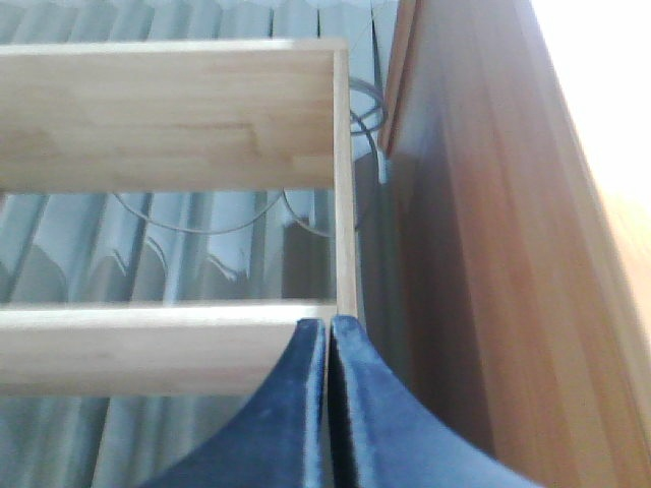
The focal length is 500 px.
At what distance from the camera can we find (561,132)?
1.025 feet

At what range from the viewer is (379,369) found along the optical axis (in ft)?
0.297

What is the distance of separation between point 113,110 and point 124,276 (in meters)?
0.359

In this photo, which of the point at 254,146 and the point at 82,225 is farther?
the point at 82,225

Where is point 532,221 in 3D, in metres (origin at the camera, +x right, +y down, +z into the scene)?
(0.152, -0.005, 0.371)

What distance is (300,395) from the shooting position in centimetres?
8.2

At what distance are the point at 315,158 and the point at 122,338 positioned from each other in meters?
0.378

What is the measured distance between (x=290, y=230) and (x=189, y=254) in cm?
19.2

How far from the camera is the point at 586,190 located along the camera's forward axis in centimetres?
28.4

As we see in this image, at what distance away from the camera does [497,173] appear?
0.437 m

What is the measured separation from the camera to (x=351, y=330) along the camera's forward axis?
0.353ft

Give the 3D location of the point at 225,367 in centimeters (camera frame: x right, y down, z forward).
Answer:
(-10.9, 15.3, 55.1)

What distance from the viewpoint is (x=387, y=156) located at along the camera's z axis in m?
0.963

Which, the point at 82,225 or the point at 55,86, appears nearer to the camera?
the point at 55,86

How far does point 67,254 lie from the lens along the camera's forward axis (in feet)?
3.044

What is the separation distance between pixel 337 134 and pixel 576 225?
0.945ft

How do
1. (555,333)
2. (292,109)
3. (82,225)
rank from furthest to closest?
(82,225) > (292,109) > (555,333)

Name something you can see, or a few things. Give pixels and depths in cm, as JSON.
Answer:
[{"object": "brown wooden panel", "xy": [488, 254], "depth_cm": 46.9}]
